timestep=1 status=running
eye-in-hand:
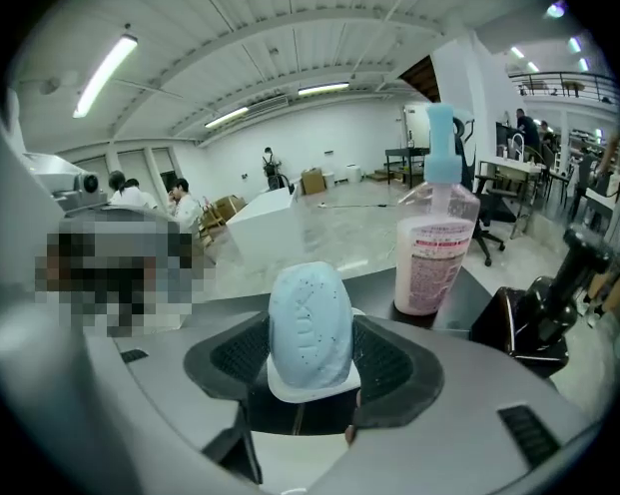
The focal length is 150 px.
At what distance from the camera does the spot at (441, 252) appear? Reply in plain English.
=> The spot at (441, 252) appears at a camera distance of 0.10 m.
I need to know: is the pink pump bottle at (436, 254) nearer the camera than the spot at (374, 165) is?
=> Yes.
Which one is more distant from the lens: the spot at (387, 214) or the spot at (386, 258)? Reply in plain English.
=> In terms of distance to the camera, between the spot at (387, 214) and the spot at (386, 258) the larger belongs to the spot at (387, 214).
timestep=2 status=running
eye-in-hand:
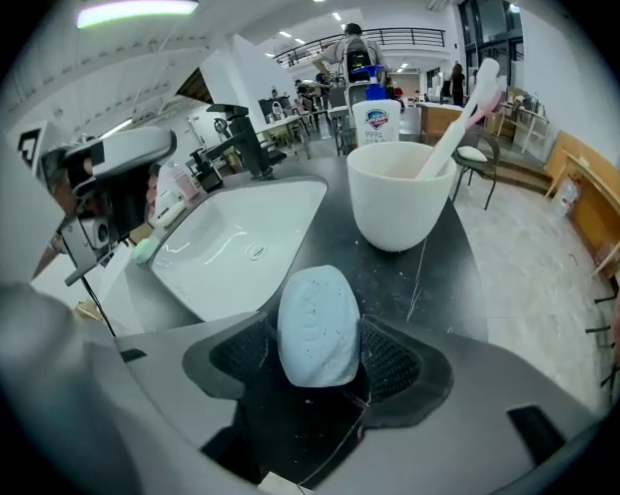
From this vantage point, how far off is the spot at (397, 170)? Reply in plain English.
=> The estimated depth of the spot at (397, 170) from the camera is 0.12 m.
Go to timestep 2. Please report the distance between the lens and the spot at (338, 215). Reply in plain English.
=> The image puts the spot at (338, 215) at a depth of 0.19 m.
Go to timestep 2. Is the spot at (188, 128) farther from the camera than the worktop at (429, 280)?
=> Yes.
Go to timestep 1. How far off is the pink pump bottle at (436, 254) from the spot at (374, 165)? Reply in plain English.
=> The segment joining the spot at (374, 165) and the pink pump bottle at (436, 254) has a length of 5.43 m.
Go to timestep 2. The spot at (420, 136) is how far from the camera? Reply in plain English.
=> From where the picture was taken, the spot at (420, 136) is about 1.55 m away.
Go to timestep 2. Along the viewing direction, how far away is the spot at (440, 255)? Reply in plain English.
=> The estimated depth of the spot at (440, 255) from the camera is 0.12 m.
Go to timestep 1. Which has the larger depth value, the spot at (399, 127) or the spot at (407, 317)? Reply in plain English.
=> Depth comparison of the spot at (399, 127) and the spot at (407, 317): the farther is the spot at (399, 127).
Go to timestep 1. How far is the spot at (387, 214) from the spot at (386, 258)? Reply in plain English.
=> In the real scene, the spot at (387, 214) and the spot at (386, 258) are separated by 1.03 m, point to point.
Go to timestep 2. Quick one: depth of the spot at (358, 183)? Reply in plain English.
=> The distance between the lens and the spot at (358, 183) is 0.10 m.
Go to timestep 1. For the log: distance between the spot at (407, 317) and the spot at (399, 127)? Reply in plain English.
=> The distance from the spot at (407, 317) to the spot at (399, 127) is 5.95 m.
